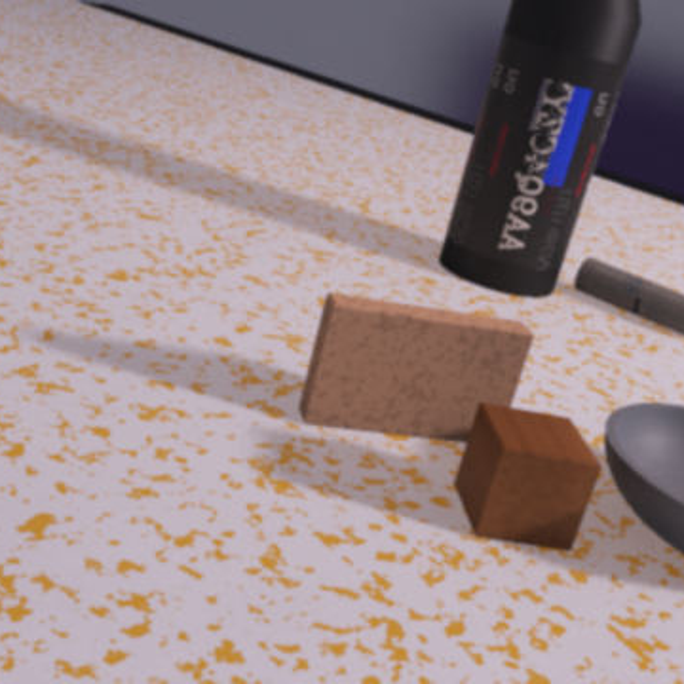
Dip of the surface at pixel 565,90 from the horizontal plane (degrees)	90
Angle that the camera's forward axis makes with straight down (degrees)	69
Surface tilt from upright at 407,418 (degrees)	0
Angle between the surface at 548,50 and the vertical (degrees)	1
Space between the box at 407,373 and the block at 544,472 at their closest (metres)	0.029
